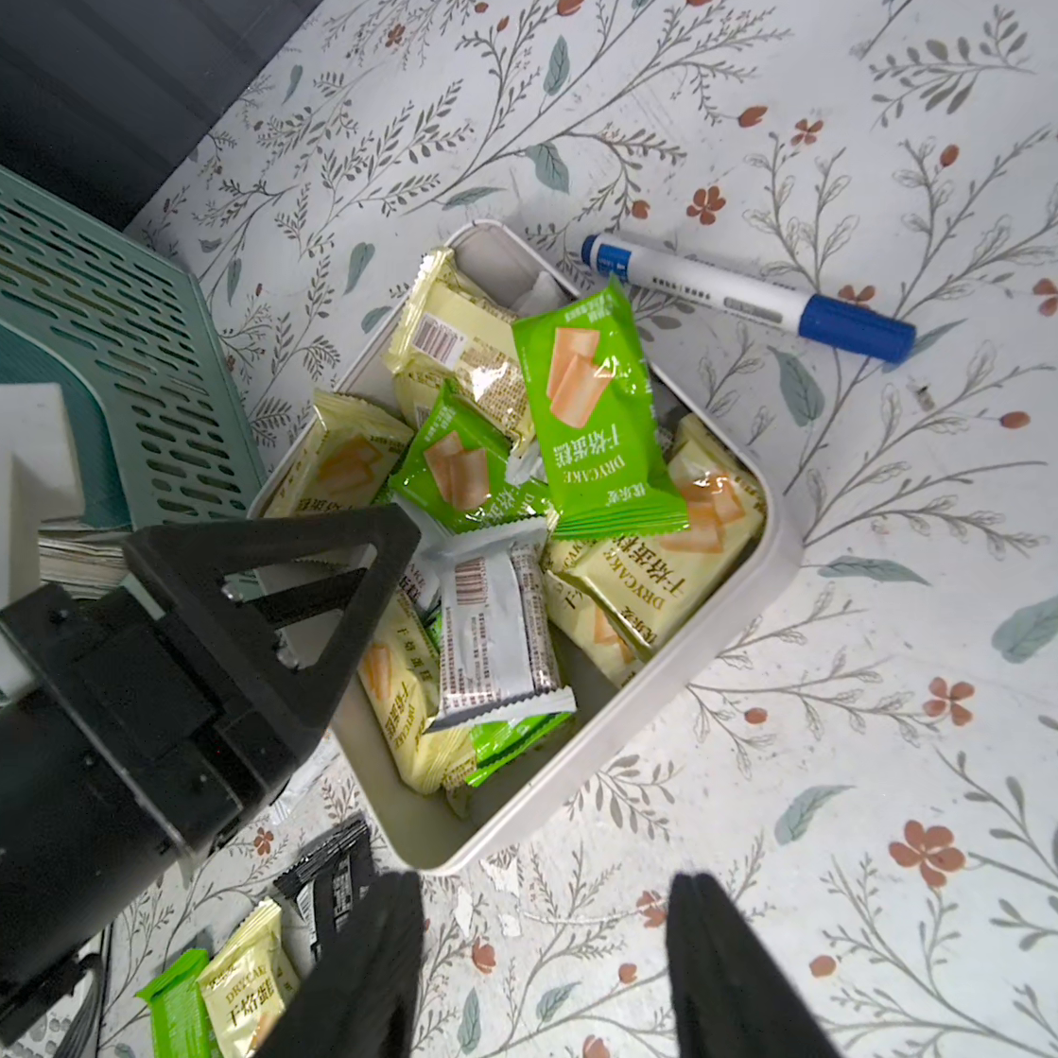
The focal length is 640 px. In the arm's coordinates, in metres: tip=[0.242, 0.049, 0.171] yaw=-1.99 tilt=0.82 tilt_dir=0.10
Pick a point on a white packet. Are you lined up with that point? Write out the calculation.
White packet: pixel (496, 626)
Where the gripper would land if it went straight down: (760, 784)
Offset right in the picture ≈ -0.084 m
Offset up in the picture ≈ 0.053 m
Picture right, in the arm's axes = (cos(yaw), sin(yaw)) = (cos(-1.99), sin(-1.99)) = (-0.407, -0.913)
Picture up, in the arm's axes = (-sin(yaw), cos(yaw)) = (0.913, -0.407)
Move = offset right × picture right + offset up × picture up = -0.084 × (-0.407, -0.913) + 0.053 × (0.913, -0.407) = (0.083, 0.055) m
Goal = tip + move = (0.242, 0.049) + (0.083, 0.055) = (0.325, 0.104) m
Length of the move = √(0.083² + 0.055²) = 0.100 m
Lined up (within 0.02 m)? 0.100 ≥ 0.02, so no
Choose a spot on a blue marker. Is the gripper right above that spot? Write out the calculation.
Blue marker: pixel (740, 298)
Where the gripper would land if it went straight down: (760, 784)
Offset right in the picture ≈ 0.008 m, after correcting for the viewing angle (in raw pixels, the point is left of the landing spot)
Offset up in the picture ≈ 0.173 m
Picture right, in the arm's axes = (cos(yaw), sin(yaw)) = (cos(-1.99), sin(-1.99)) = (-0.407, -0.913)
Picture up, in the arm's axes = (-sin(yaw), cos(yaw)) = (0.913, -0.407)
Move = offset right × picture right + offset up × picture up = 0.008 × (-0.407, -0.913) + 0.173 × (0.913, -0.407) = (0.155, -0.078) m
Goal = tip + move = (0.242, 0.049) + (0.155, -0.078) = (0.397, -0.029) m
Length of the move = √(0.155² + (-0.078)²) = 0.174 m
Lined up (within 0.02 m)? 0.174 ≥ 0.02, so no
